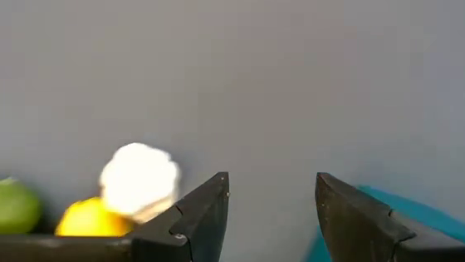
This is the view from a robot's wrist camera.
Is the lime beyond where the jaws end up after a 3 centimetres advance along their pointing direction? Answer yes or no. Yes.
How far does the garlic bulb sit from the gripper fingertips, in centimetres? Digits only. 13
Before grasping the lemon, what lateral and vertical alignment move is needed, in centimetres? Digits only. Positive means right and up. (-12, -7)
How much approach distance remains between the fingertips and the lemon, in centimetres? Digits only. 7
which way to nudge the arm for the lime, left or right left
